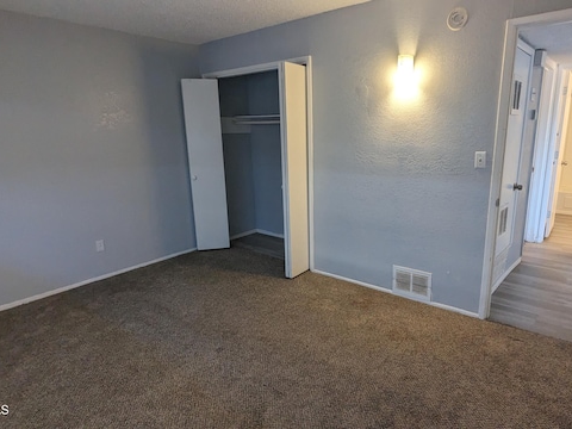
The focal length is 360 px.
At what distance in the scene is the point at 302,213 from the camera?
3.50m

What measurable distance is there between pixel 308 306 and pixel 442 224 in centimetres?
127

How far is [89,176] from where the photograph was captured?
3547 mm

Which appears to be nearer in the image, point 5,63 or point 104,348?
point 104,348

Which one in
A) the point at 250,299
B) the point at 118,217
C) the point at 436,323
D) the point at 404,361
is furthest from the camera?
the point at 118,217

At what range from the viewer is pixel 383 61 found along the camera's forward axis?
8.94 ft

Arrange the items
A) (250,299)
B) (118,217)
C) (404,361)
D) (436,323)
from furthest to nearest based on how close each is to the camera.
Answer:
(118,217) → (250,299) → (436,323) → (404,361)

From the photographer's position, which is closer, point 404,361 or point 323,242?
point 404,361

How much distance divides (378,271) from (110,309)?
7.53 feet

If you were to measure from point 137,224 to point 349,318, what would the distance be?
2.51 m

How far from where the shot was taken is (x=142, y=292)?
3385 mm

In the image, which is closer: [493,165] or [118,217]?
[493,165]

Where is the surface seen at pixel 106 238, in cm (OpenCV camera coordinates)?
(-178, 25, 374)

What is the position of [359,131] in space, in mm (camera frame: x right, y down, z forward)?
(630, -704, 2982)

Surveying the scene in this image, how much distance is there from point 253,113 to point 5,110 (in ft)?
8.69

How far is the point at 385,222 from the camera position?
3.00m

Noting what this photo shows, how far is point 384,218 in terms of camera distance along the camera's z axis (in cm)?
300

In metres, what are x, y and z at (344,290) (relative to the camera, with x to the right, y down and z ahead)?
(0.54, 0.69, 3.21)

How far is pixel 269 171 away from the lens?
4.93 metres

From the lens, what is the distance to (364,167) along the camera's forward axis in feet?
9.92

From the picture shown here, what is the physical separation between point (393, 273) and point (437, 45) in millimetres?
1814

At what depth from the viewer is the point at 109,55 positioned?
3527mm

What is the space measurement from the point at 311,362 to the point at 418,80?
2.13 m
